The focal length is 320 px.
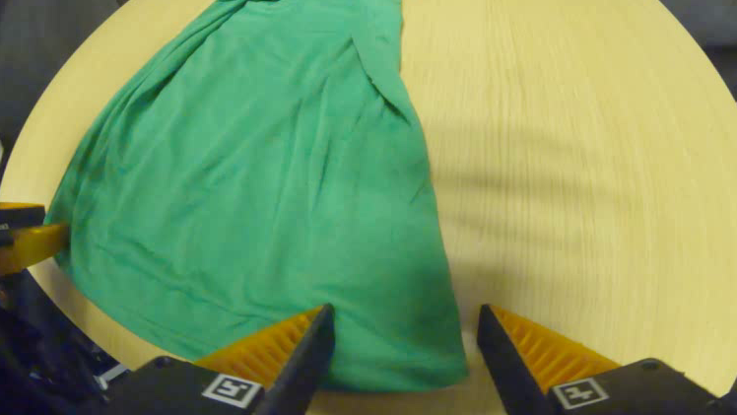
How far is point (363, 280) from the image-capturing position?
0.508 feet

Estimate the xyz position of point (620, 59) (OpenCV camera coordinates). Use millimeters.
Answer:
(228, -150, 188)

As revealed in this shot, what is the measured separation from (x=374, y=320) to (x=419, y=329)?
2.2cm

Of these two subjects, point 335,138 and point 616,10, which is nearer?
point 335,138

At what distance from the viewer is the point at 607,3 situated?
0.223 meters

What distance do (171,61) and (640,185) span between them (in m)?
0.408

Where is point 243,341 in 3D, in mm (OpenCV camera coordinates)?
(-51, 61, 109)

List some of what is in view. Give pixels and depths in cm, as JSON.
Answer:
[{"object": "wooden table", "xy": [604, 161], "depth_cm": 16.0}]

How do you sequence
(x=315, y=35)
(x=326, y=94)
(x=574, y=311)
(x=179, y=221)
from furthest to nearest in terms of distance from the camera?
1. (x=315, y=35)
2. (x=326, y=94)
3. (x=179, y=221)
4. (x=574, y=311)

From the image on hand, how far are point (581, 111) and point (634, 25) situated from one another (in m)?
0.227

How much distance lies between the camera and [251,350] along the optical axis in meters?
0.103

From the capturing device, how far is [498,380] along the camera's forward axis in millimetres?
103

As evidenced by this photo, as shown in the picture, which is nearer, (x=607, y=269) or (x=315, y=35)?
(x=607, y=269)

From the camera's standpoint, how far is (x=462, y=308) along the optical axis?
0.145 metres

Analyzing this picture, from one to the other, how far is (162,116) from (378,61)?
0.611ft

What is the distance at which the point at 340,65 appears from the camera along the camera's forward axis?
0.694ft

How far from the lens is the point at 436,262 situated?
6.06 inches

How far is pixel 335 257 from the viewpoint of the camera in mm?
162
